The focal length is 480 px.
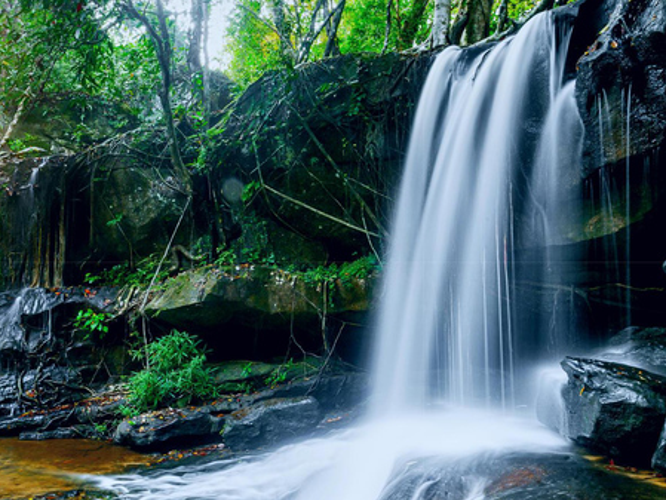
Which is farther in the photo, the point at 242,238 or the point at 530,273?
the point at 242,238

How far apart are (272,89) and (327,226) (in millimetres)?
2583

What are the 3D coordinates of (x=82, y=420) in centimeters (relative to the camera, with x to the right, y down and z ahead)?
(-392, 267, 687)

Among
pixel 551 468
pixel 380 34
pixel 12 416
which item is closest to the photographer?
pixel 551 468

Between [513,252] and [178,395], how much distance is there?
5260 mm

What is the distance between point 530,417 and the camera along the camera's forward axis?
6238 mm

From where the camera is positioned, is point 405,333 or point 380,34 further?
point 380,34

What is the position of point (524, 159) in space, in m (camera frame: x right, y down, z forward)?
(2.46, -1.19, 6.95)

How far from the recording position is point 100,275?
357 inches

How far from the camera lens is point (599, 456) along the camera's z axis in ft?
14.9

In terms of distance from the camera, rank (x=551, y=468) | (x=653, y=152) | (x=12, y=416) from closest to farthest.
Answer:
(x=551, y=468), (x=653, y=152), (x=12, y=416)

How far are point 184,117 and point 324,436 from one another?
6651 millimetres

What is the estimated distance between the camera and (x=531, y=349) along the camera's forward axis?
25.5ft

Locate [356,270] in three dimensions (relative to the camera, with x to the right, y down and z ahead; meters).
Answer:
(0.31, 0.34, 7.74)

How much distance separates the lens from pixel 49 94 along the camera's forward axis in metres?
10.9

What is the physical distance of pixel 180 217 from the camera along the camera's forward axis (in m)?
9.08

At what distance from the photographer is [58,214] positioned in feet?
30.1

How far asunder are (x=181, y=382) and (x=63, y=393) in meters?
2.56

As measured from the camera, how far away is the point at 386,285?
766 cm

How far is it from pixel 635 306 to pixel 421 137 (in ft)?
12.0

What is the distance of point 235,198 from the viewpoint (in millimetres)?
9007

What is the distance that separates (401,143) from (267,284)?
123 inches
